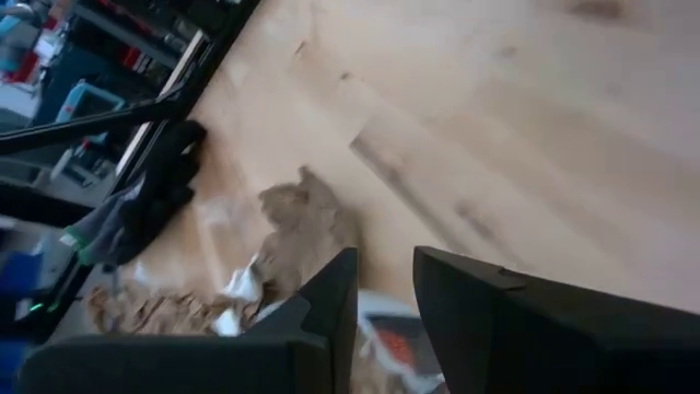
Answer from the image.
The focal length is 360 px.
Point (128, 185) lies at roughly 48.8 centimetres from the camera.
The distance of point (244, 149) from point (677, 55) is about 33.1 centimetres.
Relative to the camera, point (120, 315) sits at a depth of 34.1 centimetres.
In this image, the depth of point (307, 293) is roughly 7.6 centimetres.
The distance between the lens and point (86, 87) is 194.5 centimetres.
